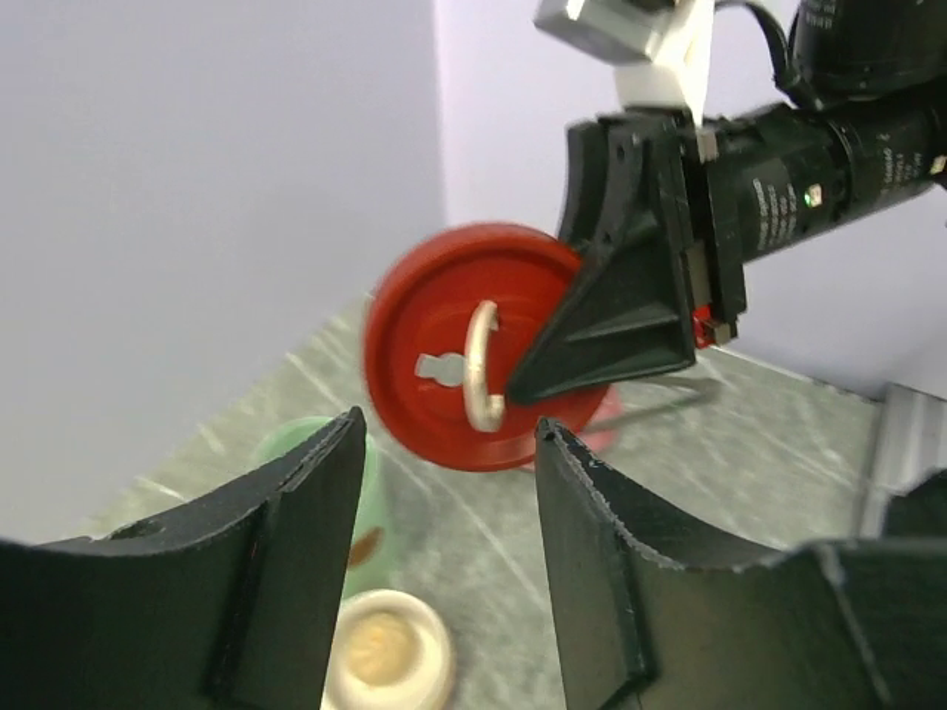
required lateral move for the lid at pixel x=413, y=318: Left.
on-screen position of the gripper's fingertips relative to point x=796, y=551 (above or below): Above.
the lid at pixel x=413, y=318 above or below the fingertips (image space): Above.
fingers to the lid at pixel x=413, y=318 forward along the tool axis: 88 mm.
